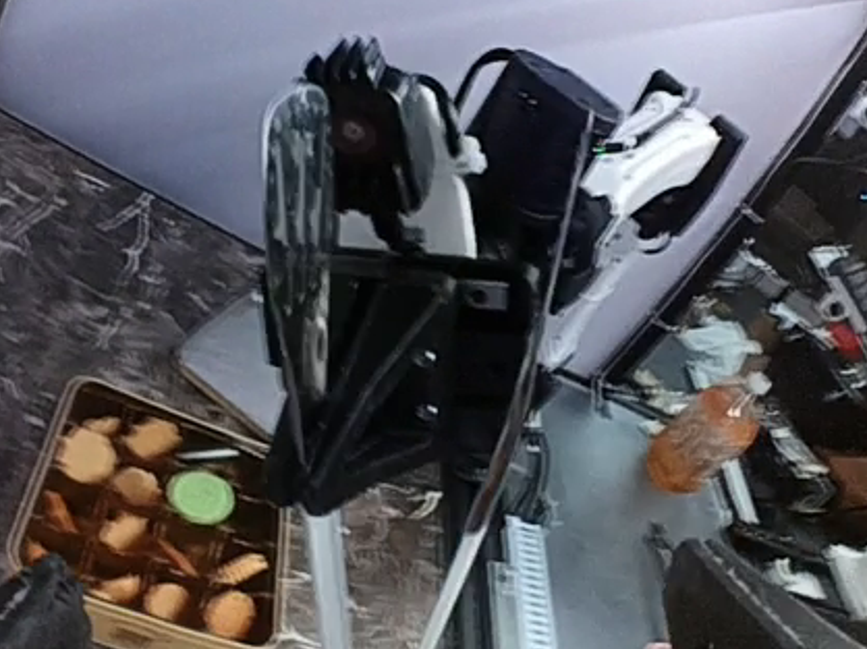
### In terms of the image's left and right, which way does the golden cookie at (88, 457) go to reach the gold tin at (260, 527)?
right

### Is the orange-brown cookie at (154, 436) left of the robot's gripper in this frame?
yep

